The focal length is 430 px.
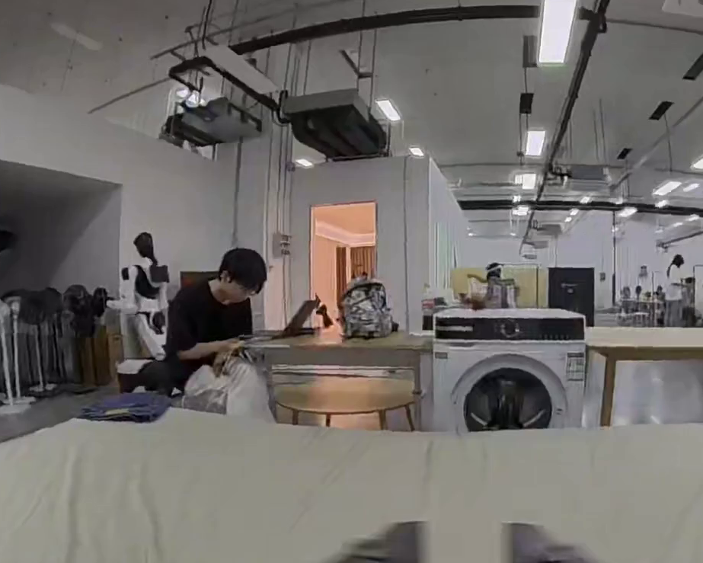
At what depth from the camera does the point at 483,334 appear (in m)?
1.57

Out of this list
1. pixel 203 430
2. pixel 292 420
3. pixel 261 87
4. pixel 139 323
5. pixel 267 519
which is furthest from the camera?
pixel 261 87

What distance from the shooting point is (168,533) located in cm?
60.7

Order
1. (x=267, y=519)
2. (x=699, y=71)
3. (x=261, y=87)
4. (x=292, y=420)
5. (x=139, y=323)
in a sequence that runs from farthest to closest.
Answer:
1. (x=699, y=71)
2. (x=261, y=87)
3. (x=139, y=323)
4. (x=292, y=420)
5. (x=267, y=519)

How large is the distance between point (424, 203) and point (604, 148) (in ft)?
15.43

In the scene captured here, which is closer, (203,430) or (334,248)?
(203,430)

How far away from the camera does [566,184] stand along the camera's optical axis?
813.2 cm

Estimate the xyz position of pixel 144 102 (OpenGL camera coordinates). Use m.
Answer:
(-3.627, 3.030, -6.634)

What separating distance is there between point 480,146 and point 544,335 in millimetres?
8185

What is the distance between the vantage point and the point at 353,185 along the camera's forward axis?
7.20 meters

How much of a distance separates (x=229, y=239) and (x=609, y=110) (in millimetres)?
8130

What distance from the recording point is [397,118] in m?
9.28

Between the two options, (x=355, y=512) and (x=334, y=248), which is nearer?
(x=355, y=512)

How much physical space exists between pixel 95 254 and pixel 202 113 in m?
2.39

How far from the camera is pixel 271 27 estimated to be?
626.7 centimetres

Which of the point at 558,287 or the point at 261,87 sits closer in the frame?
the point at 261,87

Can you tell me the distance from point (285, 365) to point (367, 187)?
17.986ft

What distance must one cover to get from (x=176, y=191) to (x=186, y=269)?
112.8 cm

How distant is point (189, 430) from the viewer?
1.15 m

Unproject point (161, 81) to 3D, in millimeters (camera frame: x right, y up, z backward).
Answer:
(-3325, 3328, -6544)

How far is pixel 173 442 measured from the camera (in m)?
1.04

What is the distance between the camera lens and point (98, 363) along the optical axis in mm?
4706

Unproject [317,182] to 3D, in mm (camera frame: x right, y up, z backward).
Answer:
(-626, 1689, -7409)
